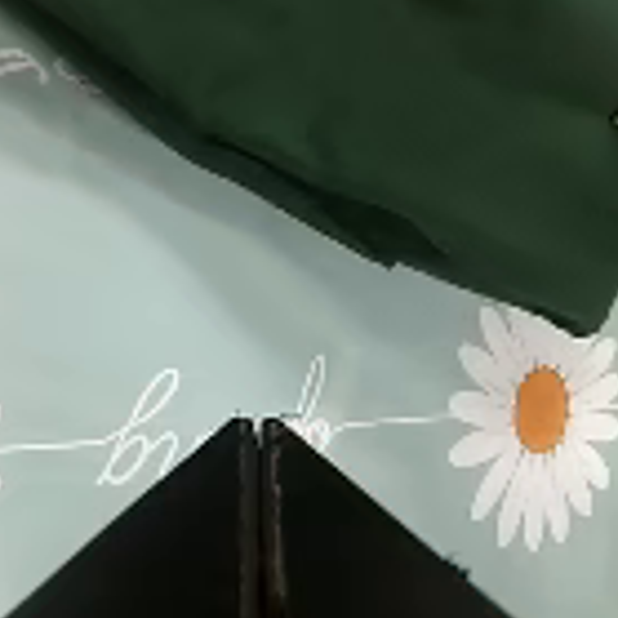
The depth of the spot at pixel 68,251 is 0.329 meters.
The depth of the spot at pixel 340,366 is 0.400 meters.
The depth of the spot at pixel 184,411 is 0.357 meters.
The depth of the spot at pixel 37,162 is 0.322 meters.
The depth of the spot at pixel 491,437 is 0.454 meters.
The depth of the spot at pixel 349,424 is 0.403 meters.
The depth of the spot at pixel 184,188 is 0.356 meters.
